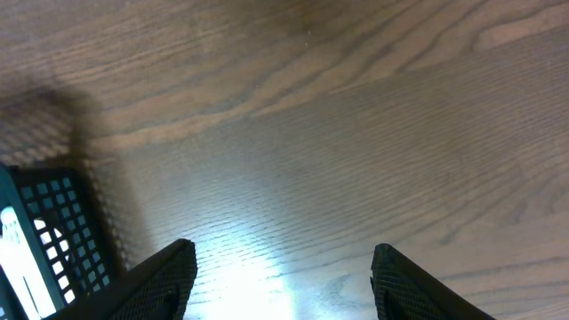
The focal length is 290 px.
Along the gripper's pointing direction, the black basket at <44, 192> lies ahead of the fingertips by 12.2 centimeters.
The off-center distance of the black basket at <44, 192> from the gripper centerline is 18.9 centimeters to the left.
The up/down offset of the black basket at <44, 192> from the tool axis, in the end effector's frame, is 4.7 centimeters down.
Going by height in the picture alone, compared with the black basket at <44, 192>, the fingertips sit lower.
